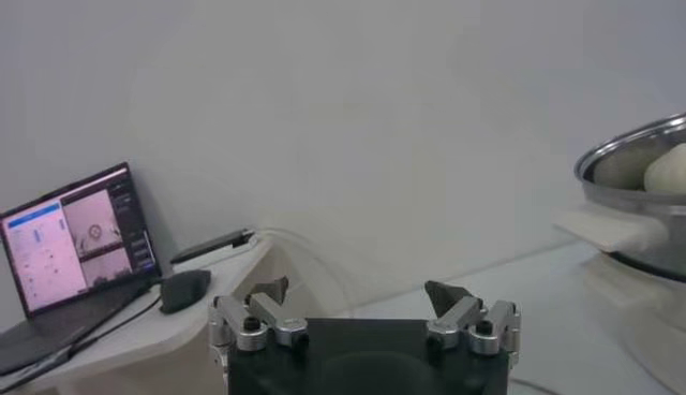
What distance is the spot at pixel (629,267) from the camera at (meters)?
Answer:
Roughly 0.317 meters.
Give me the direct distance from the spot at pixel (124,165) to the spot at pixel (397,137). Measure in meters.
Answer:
About 0.578 meters.
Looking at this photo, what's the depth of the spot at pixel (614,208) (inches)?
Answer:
12.2 inches.
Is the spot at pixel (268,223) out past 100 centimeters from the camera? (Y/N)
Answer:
N
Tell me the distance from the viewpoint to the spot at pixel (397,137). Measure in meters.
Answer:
It's roughly 0.672 meters from the lens.
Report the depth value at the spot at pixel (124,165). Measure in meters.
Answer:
The depth is 0.753 meters.
